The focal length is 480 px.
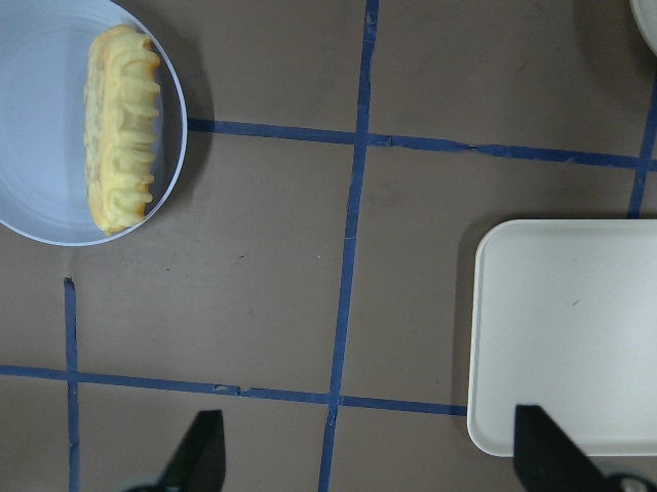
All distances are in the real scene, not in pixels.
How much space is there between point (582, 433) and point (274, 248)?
0.329 meters

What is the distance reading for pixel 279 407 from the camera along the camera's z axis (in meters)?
0.442

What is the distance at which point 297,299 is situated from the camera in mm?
422

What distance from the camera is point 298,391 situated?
1.440 ft

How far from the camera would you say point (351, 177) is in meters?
0.401

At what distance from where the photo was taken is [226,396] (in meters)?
0.441

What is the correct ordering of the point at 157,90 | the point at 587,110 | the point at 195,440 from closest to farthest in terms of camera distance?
the point at 195,440 < the point at 157,90 < the point at 587,110

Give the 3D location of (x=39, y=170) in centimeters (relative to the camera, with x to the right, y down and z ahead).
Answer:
(-24.7, -6.4, 40.4)

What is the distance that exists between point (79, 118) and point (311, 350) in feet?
0.915

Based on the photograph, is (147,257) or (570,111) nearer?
(570,111)

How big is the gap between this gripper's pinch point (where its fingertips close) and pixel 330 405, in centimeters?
29.5

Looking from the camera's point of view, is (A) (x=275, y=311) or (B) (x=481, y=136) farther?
(A) (x=275, y=311)

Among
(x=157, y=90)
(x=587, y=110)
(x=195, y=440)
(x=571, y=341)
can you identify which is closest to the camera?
(x=195, y=440)

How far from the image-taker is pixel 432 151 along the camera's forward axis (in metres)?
0.395

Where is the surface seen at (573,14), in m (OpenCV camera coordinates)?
(0.191, -0.182, 0.373)

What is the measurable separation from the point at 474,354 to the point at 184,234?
27.6 cm

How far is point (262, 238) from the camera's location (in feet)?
1.354

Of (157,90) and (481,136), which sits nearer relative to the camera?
(157,90)

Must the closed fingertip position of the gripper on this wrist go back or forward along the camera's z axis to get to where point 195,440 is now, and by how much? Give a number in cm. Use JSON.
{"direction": "back", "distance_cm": 3.5}

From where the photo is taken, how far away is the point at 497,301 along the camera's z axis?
1.368ft

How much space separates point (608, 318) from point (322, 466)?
0.292 metres

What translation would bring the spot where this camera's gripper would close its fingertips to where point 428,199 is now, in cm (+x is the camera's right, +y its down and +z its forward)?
(7.1, -9.7, 24.3)

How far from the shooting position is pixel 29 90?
0.392 m

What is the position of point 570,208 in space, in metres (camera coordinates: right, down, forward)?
(0.202, -0.032, 0.401)

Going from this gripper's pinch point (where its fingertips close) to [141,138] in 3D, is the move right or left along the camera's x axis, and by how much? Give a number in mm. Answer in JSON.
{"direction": "left", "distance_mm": 149}

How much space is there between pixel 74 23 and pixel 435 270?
0.357m

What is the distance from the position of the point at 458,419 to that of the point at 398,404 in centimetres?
5.7
